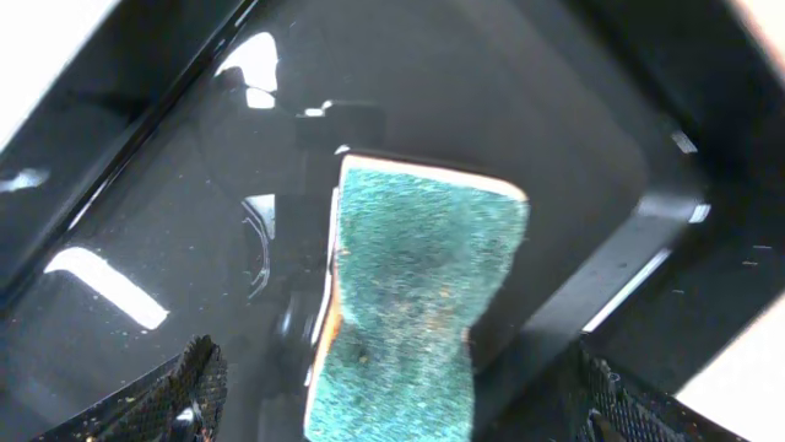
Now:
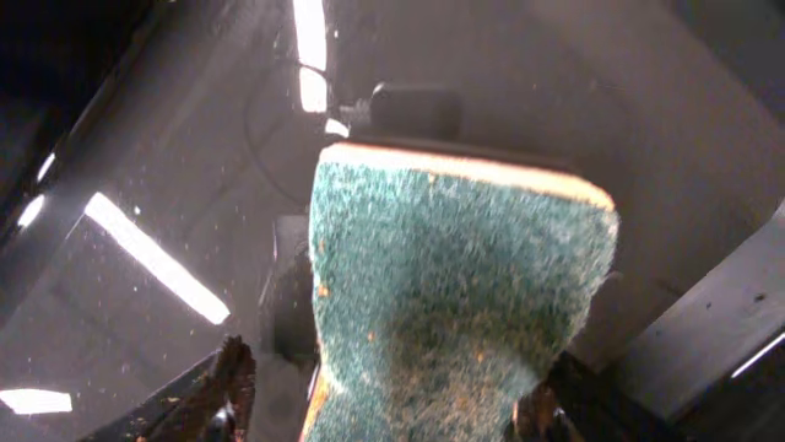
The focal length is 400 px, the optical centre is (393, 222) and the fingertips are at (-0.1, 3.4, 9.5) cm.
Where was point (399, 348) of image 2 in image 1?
[394, 288]
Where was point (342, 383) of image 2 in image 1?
[354, 316]
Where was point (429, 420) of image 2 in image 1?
[412, 337]
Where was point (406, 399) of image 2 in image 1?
[398, 323]
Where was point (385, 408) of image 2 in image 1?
[384, 330]
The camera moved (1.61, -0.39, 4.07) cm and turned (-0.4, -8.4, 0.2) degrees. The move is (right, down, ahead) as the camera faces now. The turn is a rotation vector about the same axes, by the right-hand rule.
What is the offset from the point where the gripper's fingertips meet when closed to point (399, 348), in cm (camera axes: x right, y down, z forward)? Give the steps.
Match in image 1: (394, 288)
Lens distortion: small
With the camera's turn undone = (394, 288) rotated by (0.4, 8.4, -0.2) degrees = (453, 286)
Disparity in y = 286 - 348 = -62 px
Pixels from centre = 286 - 222 = 64 px
Depth = (focal length * move down - pixels from centre * move ahead) / disparity = (400 * (-0.39) - 64 * 4.07) / (-62) = (-156 - 260.48) / (-62) = -416.48 / (-62) = 6.7 cm
Right of the camera = (x - centre x) * depth / focal length = (399 - 393) * 6.7 / 400 = 0.1 cm
Down from the camera = (y - centre y) * depth / focal length = (348 - 222) * 6.7 / 400 = 2.1 cm
Offset = (right, down, depth) - fingertips = (0.1, 2.1, 6.7) - (-0.1, 3.4, 9.5) = (0.2, -1.3, -2.8) cm
Would the fingertips close on that exact spot? no
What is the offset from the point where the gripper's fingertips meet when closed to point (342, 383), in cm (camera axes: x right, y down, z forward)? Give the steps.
Match in image 1: (354, 316)
Lens distortion: small
With the camera's turn undone = (354, 316) rotated by (0.4, 8.4, -0.2) degrees = (413, 313)
Disparity in x = 413 - 342 = 71 px
Pixels from centre = 413 - 393 = 20 px
Depth = (focal length * move right - pixels from centre * move ahead) / disparity = (400 * 1.61 - 20 * 4.07) / 71 = (644 - 81.4) / 71 = 562.6 / 71 = 7.9 cm
Right of the camera = (x - centre x) * depth / focal length = (342 - 393) * 7.9 / 400 = -1.0 cm
Down from the camera = (y - centre y) * depth / focal length = (383 - 222) * 7.9 / 400 = 3.2 cm
Offset = (right, down, depth) - fingertips = (-1.0, 3.2, 7.9) - (-0.1, 3.4, 9.5) = (-0.9, -0.2, -1.6) cm
Would the fingertips close on that exact spot? yes
